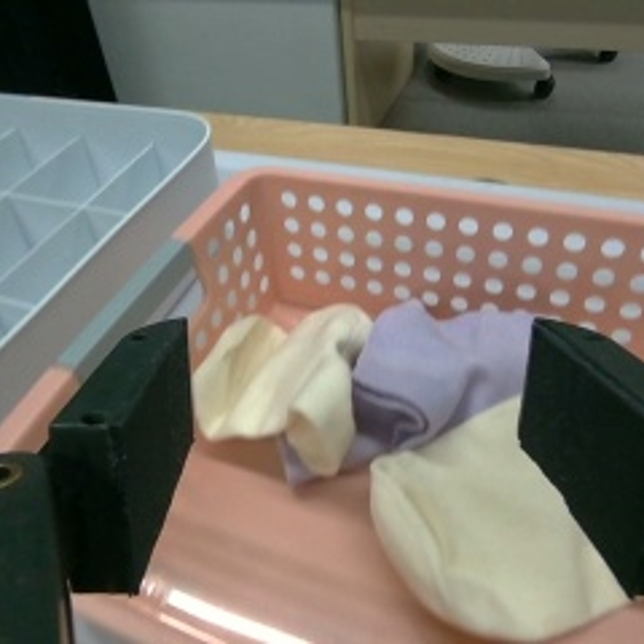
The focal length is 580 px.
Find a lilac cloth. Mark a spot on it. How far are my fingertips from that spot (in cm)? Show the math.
Where the fingertips would meet: at (352, 366), depth: about 11.2 cm
Lilac cloth: at (441, 368), depth: about 23.8 cm
Forward = object depth - fingertip depth = 23.8 - 11.2 = 12.6 cm
Right of the fingertips: about 4.6 cm
Down from the fingertips: about 1.0 cm
Total distance = sqrt(forward^2 + right^2 + down^2) = sqrt(12.6^2 + 4.6^2 + 1.0^2) = 13.5 cm
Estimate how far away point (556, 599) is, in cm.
20.2
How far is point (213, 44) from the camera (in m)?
1.489
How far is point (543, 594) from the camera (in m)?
0.202
